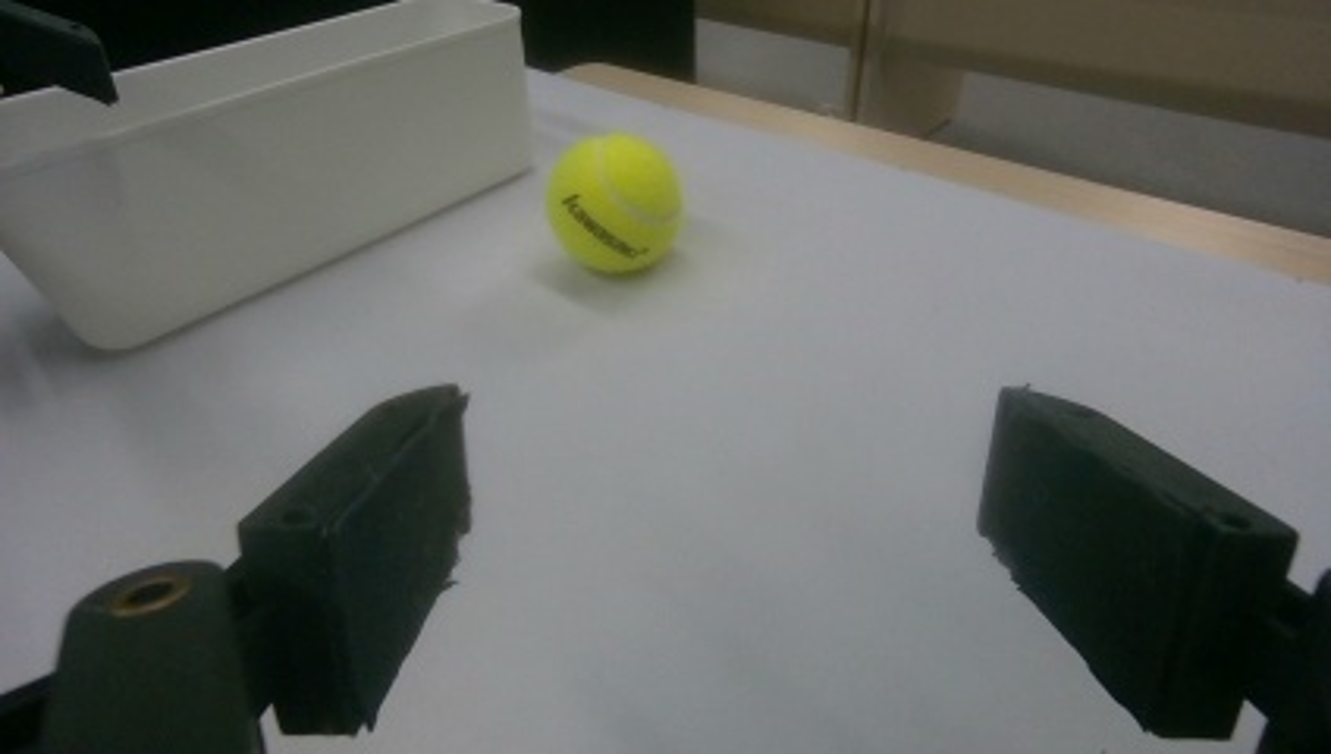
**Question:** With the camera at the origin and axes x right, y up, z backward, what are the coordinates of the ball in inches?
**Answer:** [-0.8, 3.1, -12.2]

